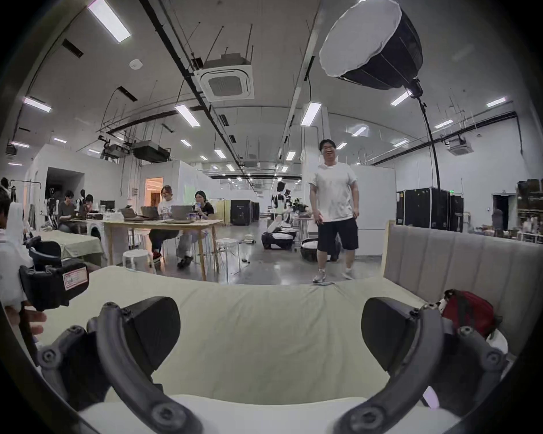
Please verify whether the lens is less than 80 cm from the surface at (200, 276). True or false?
False.

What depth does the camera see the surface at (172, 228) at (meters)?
It's about 1.54 m away.

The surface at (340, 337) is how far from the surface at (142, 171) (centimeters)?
Somewhere around 863 cm.

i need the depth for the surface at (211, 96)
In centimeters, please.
Its depth is about 261 cm.

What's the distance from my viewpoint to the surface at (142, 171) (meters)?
Roughly 5.86 m.

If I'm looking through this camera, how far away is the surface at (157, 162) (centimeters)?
Around 591 cm.

